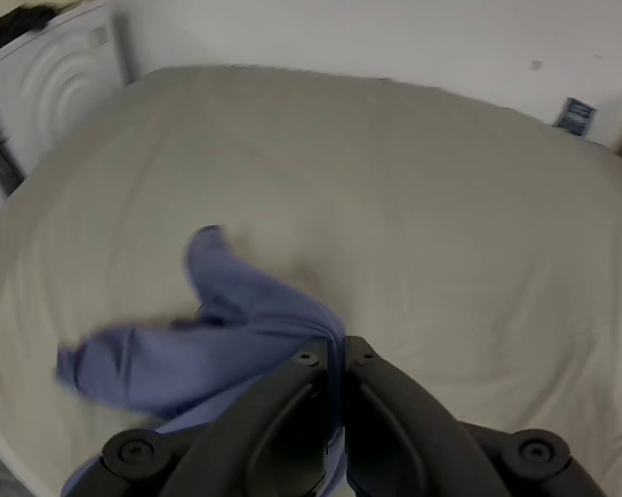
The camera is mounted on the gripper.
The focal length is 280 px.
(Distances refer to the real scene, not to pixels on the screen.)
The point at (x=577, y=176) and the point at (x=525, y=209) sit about 40.2 centimeters from each other.
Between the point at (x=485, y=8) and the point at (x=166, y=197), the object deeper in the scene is the point at (x=485, y=8).
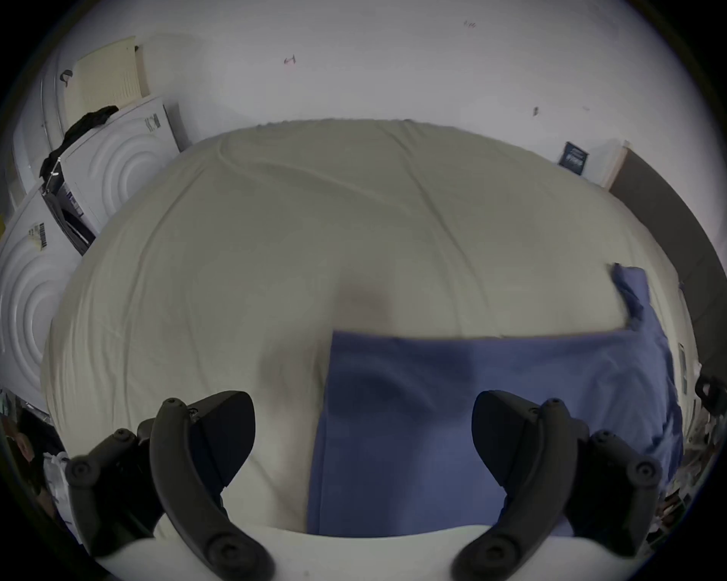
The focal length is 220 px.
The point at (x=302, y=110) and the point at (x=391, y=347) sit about 93.8 centimeters from each other.
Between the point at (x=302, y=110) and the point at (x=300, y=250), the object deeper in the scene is the point at (x=302, y=110).
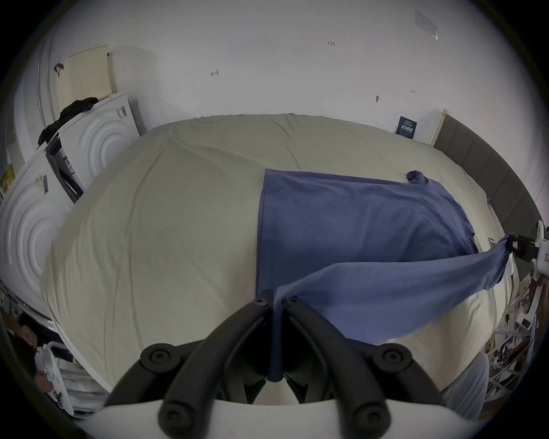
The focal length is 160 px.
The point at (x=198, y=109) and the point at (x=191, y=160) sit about 70.6 centimeters from each other.
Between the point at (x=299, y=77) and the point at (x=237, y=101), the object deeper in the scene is the point at (x=237, y=101).
